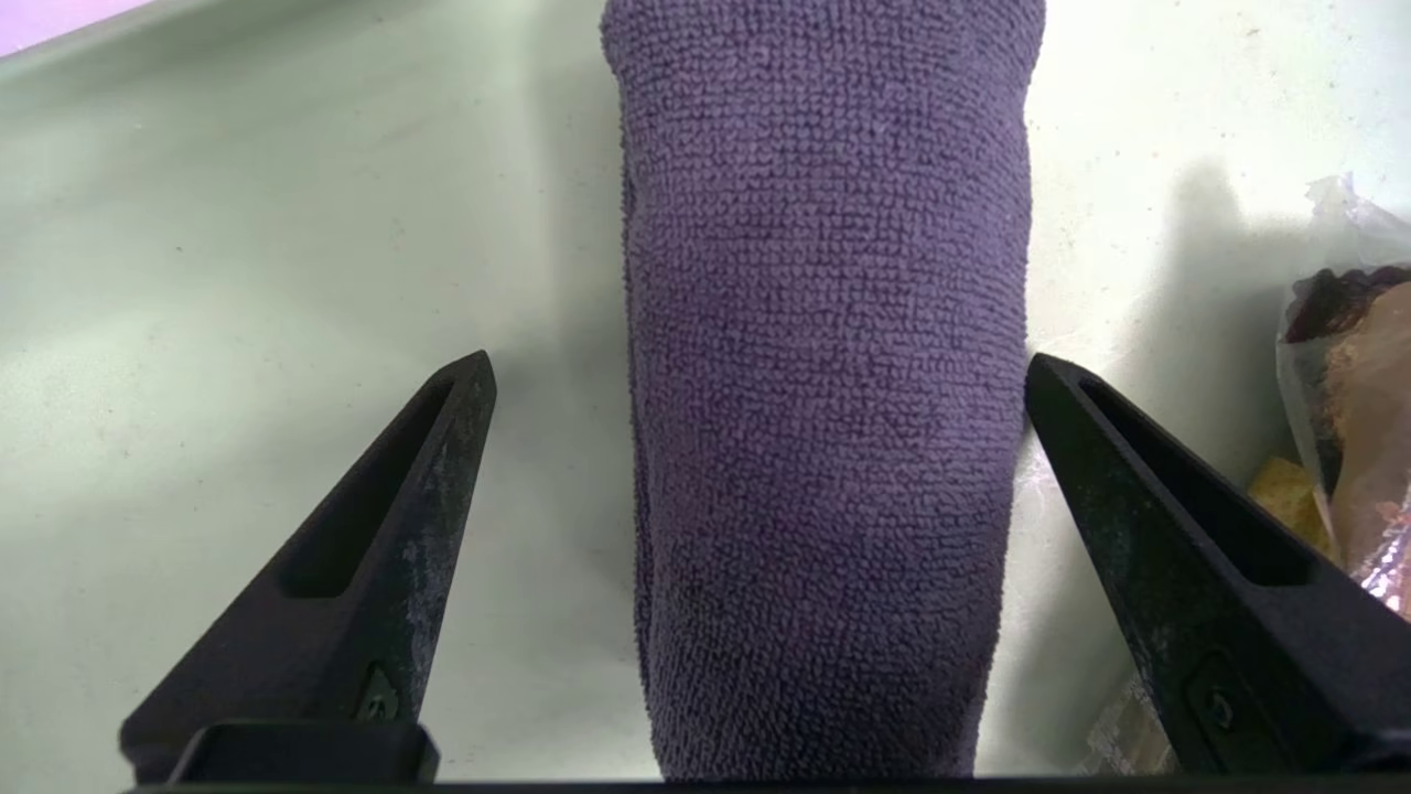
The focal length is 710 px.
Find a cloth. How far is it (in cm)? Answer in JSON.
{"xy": [825, 150], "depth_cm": 8.0}
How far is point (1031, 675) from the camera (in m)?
0.137
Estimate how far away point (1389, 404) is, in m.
0.099
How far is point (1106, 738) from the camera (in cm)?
13.0
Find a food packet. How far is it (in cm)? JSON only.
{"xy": [1345, 326], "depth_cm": 10.5}
